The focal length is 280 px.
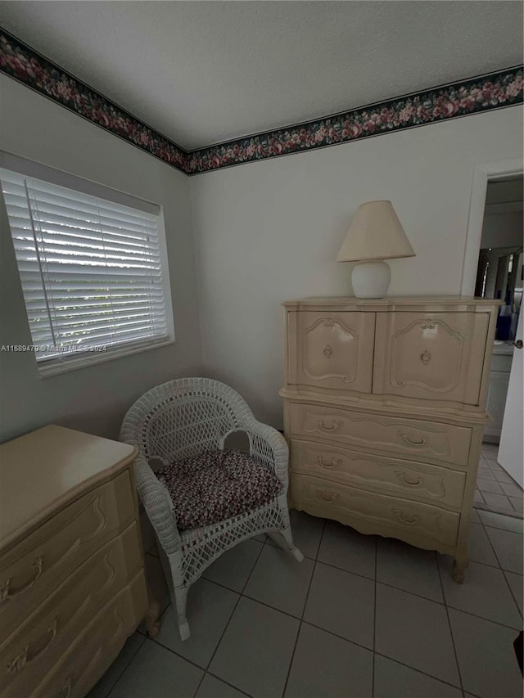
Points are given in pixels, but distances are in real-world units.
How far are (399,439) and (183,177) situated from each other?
2.09 m

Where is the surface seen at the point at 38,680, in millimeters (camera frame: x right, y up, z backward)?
(-619, -917, -785)

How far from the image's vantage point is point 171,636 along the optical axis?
1.19m

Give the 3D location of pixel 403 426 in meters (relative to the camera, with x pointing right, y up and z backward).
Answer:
(0.67, -0.37, -1.35)

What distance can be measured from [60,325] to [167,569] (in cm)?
133

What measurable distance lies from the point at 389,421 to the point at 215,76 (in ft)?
5.77

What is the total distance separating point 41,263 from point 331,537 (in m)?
2.03

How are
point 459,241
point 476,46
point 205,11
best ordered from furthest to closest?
1. point 459,241
2. point 476,46
3. point 205,11

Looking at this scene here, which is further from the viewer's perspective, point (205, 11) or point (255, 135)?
point (255, 135)

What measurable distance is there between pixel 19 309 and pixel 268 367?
4.58 feet

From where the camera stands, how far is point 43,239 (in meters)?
1.22

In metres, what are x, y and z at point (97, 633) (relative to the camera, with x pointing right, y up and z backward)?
(-0.55, -0.96, -0.95)

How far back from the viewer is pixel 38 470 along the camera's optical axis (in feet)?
3.03

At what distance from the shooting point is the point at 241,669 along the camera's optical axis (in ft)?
3.55

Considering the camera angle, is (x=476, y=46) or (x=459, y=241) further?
(x=459, y=241)

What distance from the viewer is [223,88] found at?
1.33 meters

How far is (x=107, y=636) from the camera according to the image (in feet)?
3.24

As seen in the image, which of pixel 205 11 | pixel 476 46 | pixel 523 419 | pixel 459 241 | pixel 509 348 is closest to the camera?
pixel 205 11

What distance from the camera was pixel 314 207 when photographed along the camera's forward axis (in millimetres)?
1730

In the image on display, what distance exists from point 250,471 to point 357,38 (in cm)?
191

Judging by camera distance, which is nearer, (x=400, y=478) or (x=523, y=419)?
(x=400, y=478)

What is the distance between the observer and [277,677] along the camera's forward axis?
1060 mm

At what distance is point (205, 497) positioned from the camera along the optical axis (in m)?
1.28
